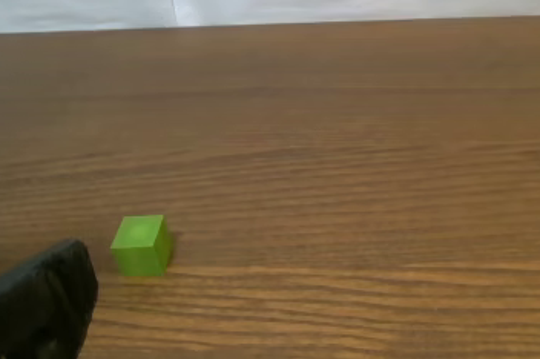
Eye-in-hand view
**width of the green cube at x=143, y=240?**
37 mm

